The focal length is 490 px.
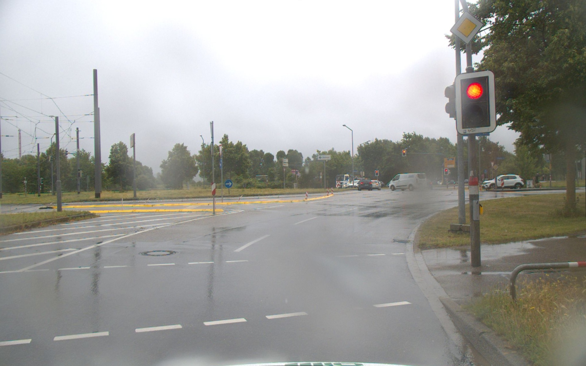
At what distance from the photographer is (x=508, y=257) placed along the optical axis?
29.9ft

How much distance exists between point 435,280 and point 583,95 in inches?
479

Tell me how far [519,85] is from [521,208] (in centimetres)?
619

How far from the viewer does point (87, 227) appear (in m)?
14.9

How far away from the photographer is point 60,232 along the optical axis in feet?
44.8

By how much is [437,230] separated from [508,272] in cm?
524

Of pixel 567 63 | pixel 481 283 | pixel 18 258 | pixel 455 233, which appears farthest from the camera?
pixel 567 63

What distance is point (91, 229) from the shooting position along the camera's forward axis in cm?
1427

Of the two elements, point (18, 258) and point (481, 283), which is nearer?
point (481, 283)

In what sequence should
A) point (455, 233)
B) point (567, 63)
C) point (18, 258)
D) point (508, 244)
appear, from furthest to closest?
1. point (567, 63)
2. point (455, 233)
3. point (508, 244)
4. point (18, 258)

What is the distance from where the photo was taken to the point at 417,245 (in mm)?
11150

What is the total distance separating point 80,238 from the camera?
40.7ft

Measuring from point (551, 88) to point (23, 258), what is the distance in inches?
572

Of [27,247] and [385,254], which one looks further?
[27,247]

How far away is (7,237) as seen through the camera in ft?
41.9

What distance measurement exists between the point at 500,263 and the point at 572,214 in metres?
10.9

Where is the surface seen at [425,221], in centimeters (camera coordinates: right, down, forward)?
(393, 123, 1523)

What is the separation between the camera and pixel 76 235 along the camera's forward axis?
12792mm

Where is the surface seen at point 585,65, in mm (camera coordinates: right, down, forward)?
(8180, -3104, 14021)

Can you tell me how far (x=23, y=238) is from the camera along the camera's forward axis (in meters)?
12.1

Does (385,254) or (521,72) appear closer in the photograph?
(385,254)

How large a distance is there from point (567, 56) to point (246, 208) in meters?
14.2

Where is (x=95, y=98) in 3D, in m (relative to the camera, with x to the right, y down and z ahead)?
(-14.12, -5.45, 34.30)
